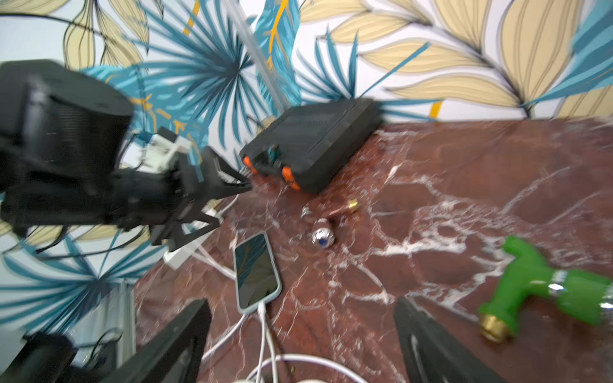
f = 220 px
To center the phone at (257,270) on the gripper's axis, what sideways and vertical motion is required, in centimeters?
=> Move the gripper 8.4 centimeters left and 21.9 centimeters down.
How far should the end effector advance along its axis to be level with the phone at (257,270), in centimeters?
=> 23.3 centimeters.
